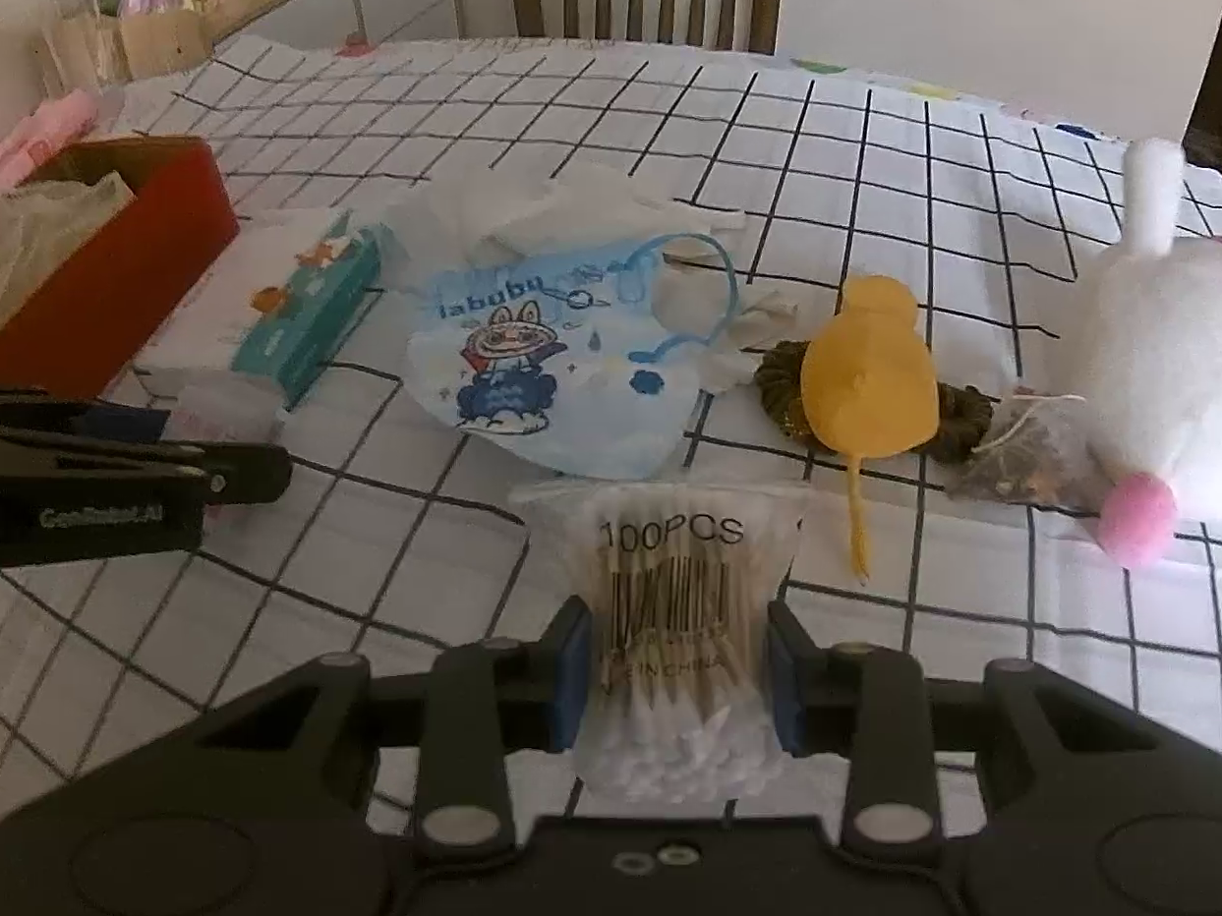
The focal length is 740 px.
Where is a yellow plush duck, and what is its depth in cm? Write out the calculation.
Pixel: (868, 374)
Opposite edges: (819, 439), (937, 407)
Size in the image = √((937 − 819)² + (439 − 407)²) = 122 px
Actual size ≈ 3.6 cm
Depth = focal length × actual size / size in the image = 740 × 3.6 / 122 = 21.8 cm
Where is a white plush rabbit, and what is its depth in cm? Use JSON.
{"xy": [1200, 374], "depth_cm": 18.1}
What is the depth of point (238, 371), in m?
0.24
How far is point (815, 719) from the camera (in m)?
0.09
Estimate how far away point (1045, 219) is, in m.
0.34
